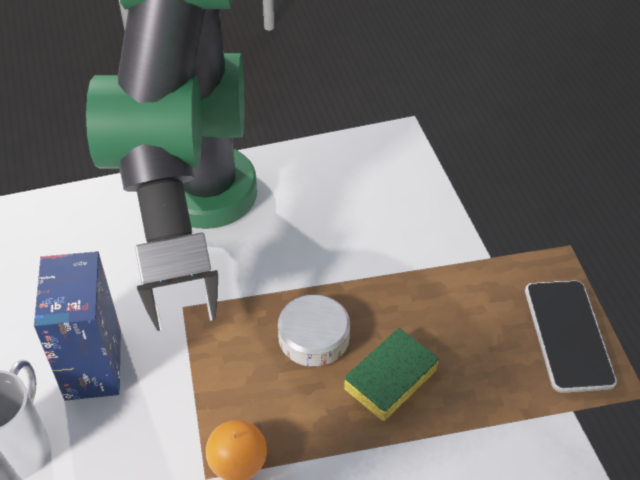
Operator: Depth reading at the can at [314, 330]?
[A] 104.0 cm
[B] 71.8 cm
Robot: A
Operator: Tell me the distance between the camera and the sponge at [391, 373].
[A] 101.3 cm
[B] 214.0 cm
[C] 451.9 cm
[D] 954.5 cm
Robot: A
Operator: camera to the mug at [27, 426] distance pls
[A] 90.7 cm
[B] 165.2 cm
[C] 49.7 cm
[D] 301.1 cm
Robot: A
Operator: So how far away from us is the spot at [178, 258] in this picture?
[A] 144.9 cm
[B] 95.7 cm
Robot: B
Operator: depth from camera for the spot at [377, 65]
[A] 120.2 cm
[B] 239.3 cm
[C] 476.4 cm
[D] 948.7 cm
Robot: B
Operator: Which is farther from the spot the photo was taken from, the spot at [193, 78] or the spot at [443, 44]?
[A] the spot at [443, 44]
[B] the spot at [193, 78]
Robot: A
